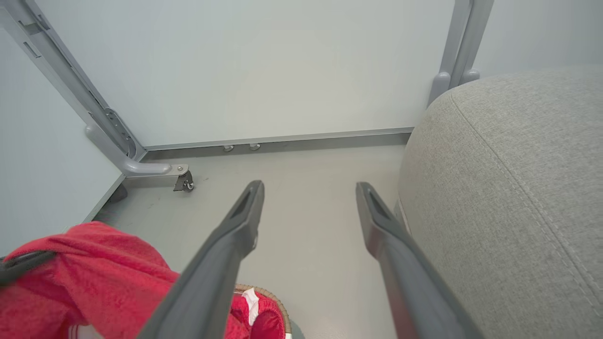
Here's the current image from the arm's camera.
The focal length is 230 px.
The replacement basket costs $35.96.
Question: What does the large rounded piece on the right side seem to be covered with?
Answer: It seems to be covered in a woven fabric.

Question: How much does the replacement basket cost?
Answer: It costs $35.96.

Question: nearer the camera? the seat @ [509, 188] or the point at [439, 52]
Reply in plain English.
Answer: Closer: the seat @ [509, 188]

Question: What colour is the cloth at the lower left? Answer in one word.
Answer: Red

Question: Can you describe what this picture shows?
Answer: A gripper's two jaws point over a plain floor, with red cloth at the lower left, an upholstered piece on the right and framed panels behind.

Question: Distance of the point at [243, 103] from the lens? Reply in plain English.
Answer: Estimated at 655 millimetres.

